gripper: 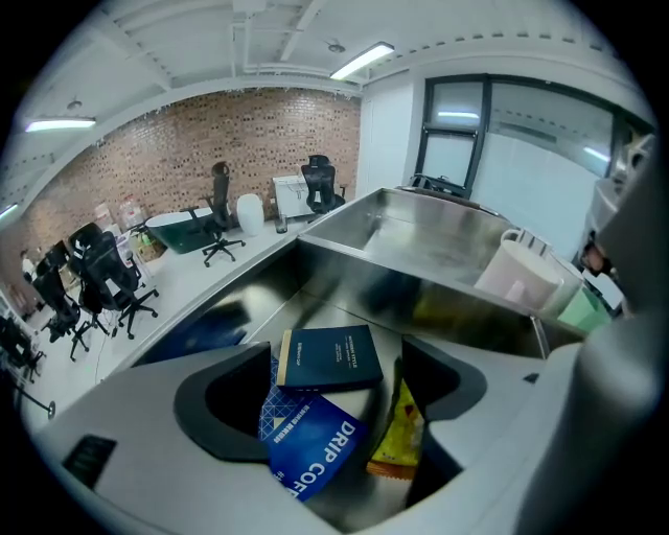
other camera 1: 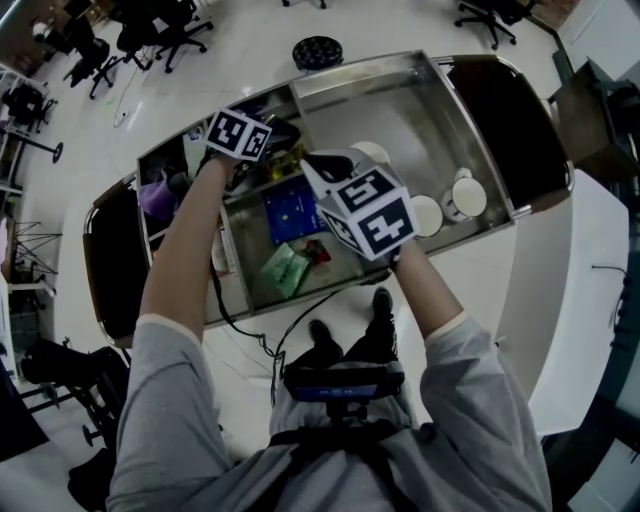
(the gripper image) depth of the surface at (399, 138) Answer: Approximately 2.06 meters
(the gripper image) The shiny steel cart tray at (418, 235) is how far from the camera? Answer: Approximately 0.37 meters
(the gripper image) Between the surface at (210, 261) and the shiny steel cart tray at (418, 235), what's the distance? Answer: Approximately 2.49 meters
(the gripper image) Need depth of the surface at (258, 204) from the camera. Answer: Approximately 2.37 meters
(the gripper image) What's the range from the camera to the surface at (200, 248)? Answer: Approximately 2.08 meters
